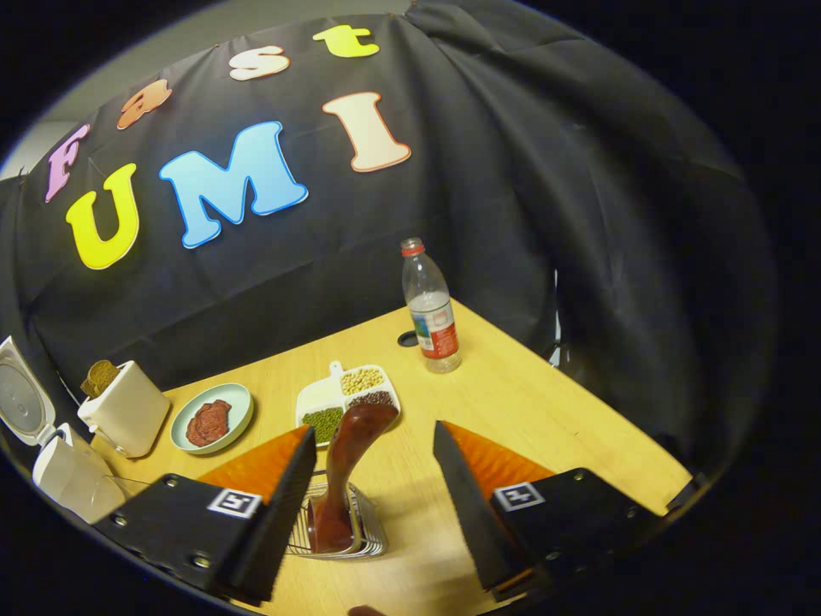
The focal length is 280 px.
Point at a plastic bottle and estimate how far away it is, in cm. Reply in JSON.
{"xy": [429, 308], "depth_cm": 35.2}
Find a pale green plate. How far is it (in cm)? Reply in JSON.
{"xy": [240, 403], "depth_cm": 45.5}
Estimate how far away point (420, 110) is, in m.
0.575
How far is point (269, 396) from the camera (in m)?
0.479
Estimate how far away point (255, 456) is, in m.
0.104
